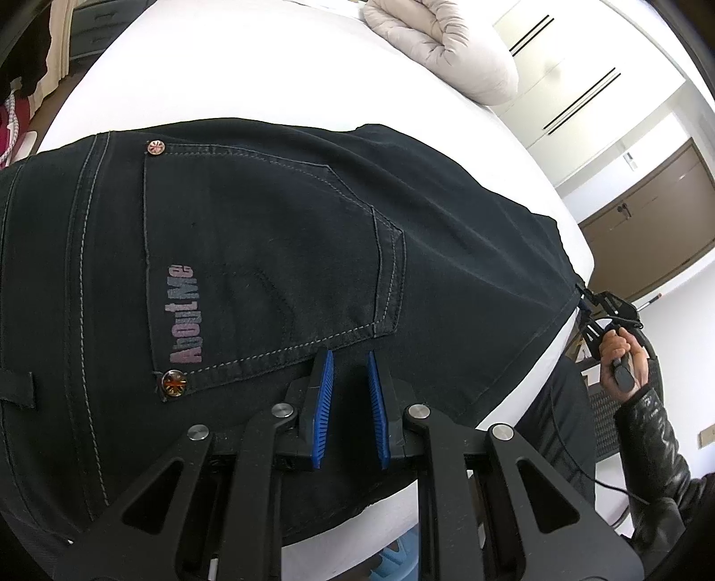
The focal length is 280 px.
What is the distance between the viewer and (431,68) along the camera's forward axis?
79.1 cm

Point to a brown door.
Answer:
[647,223]

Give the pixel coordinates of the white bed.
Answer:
[267,67]

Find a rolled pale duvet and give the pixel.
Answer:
[442,40]

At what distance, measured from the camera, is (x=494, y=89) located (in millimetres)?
773
